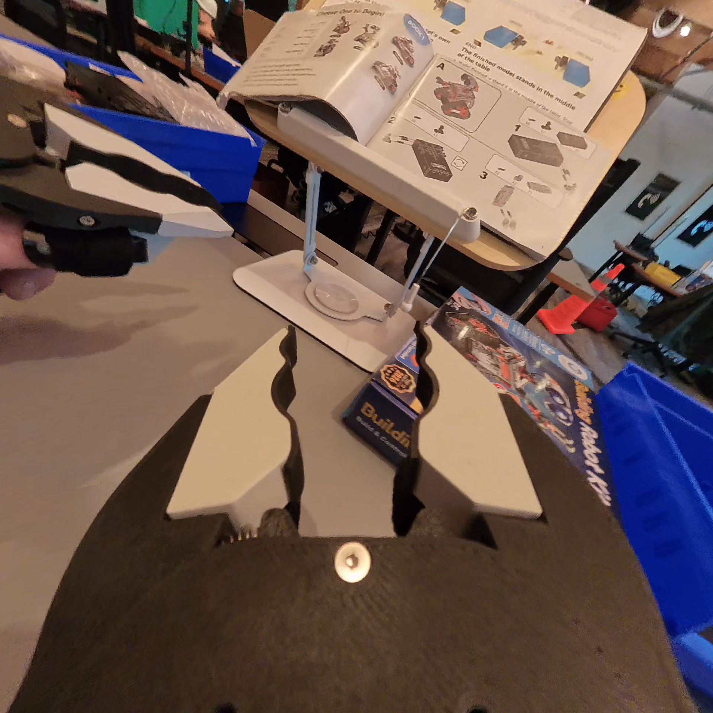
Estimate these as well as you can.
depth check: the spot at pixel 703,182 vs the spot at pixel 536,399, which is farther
The spot at pixel 703,182 sits farther back.
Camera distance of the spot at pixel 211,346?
About 10.8 inches.
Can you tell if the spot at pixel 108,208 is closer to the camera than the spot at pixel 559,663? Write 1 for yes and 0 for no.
0
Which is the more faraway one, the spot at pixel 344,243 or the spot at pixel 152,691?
the spot at pixel 344,243
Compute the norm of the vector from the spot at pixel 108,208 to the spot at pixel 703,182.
Roughly 316.7 inches.
